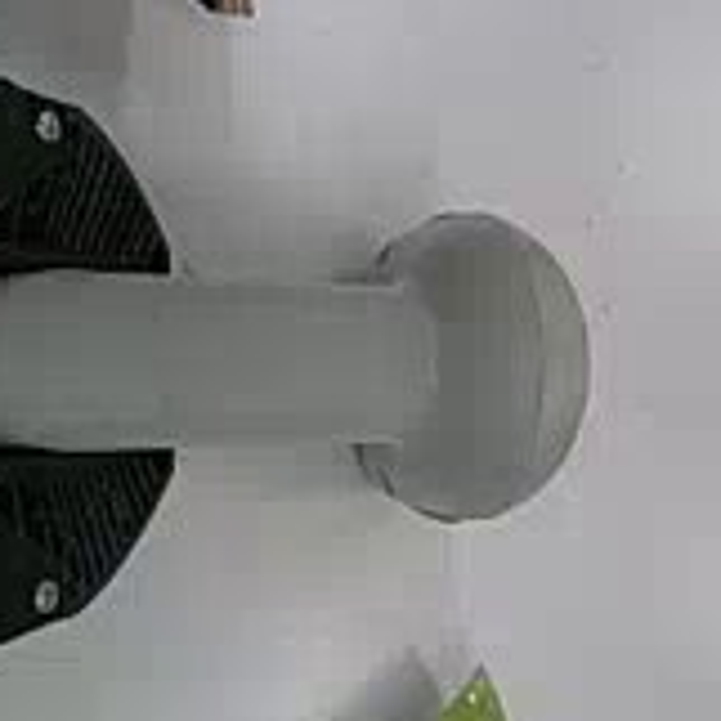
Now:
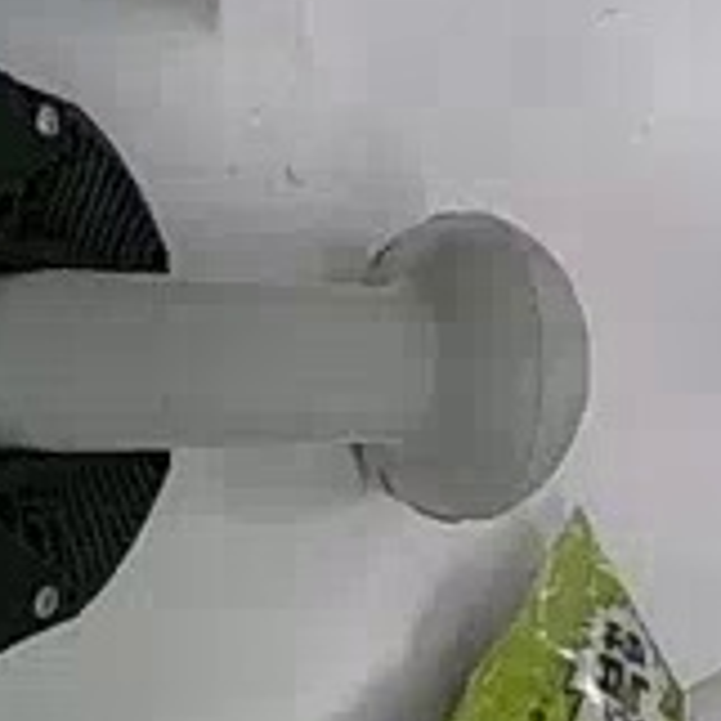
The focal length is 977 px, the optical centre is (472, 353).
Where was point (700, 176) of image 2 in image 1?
[683, 287]
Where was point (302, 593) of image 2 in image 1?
out of view
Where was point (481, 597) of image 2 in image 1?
out of view
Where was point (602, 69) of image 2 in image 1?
[586, 165]
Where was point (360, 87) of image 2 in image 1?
[295, 171]
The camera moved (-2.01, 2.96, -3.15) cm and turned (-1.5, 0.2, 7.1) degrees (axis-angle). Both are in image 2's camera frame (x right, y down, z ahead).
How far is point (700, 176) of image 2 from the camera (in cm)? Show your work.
Same point in image 1: (683, 287)
Lens distortion: small
With the camera's turn undone = (683, 287) rotated by (1.5, -0.2, -7.1) degrees = (669, 236)
Parallax in y = 236 - 176 = 60 px
Pixels from centre = 236 - 353 = -117 px
Depth = (focal length * move down - pixels from centre * move ahead) / parallax = (977 * 2.96 - (-117) * (-3.15)) / 60 = (2891.92 - 368.55) / 60 = 2523.37 / 60 = 42.1 cm
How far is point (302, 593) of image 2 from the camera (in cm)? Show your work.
Same point in image 1: out of view, so can't triangulate
Depth ~ 24.0 cm
